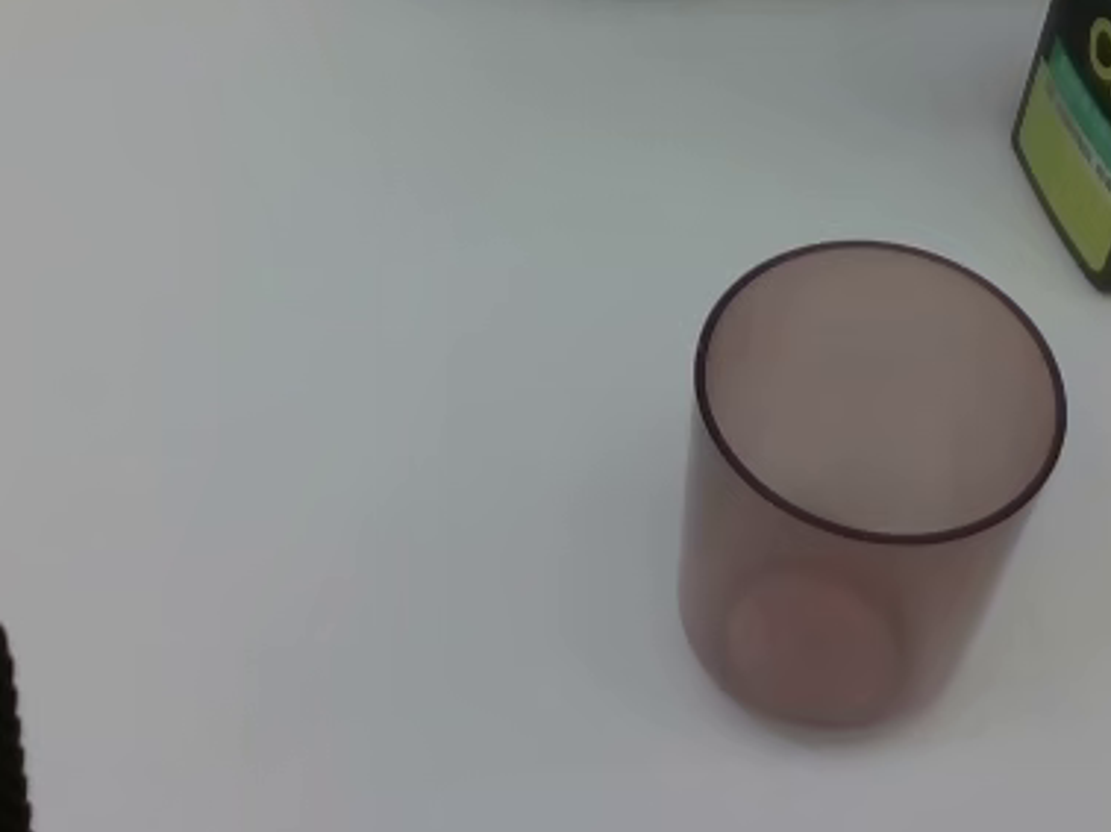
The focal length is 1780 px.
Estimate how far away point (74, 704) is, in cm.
38.0
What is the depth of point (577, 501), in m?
0.42
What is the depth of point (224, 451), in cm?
42.3
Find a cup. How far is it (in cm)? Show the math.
Location: (880, 398)
Opposite edges: (857, 723), (890, 245)
Span in pixels = sqrt((890 - 857)**2 + (723 - 245)**2) = 479 px
Actual span ~ 9.9 cm
Distance from the camera = focal length * actual span / span in pixels = 1780 * 9.9 / 479 = 36.8 cm
